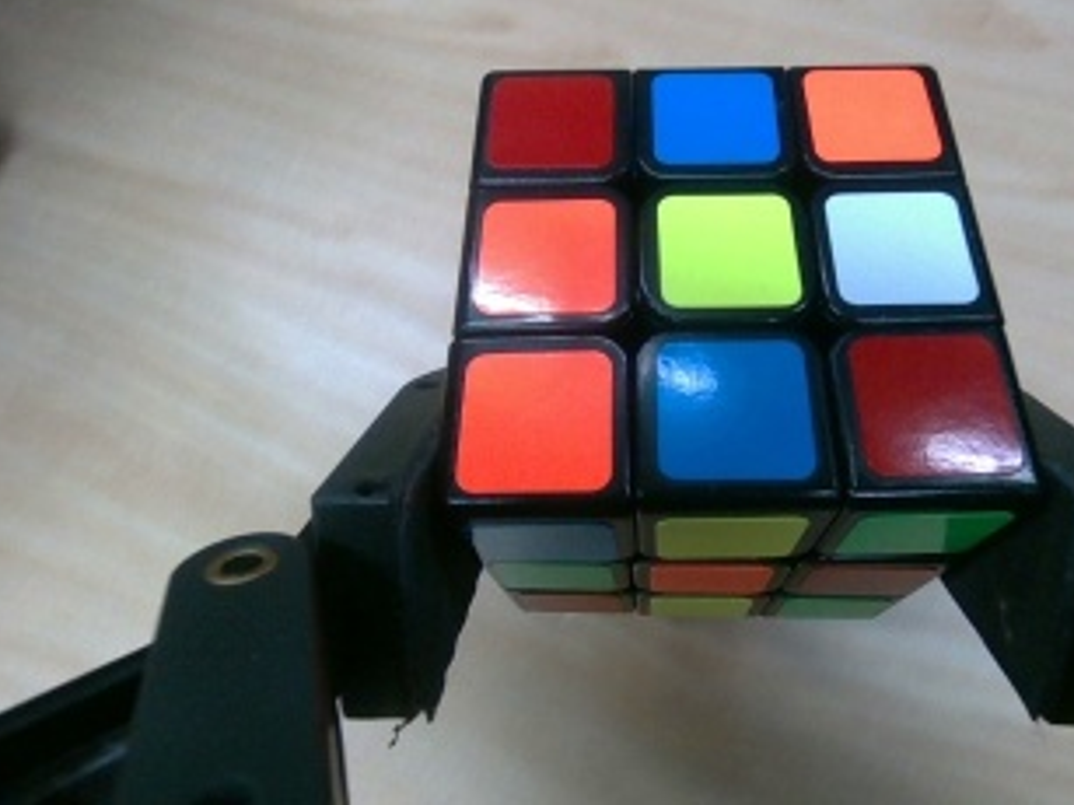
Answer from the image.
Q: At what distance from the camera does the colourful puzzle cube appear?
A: About 7.0 cm.
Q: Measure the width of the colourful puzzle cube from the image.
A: About 5.0 cm.
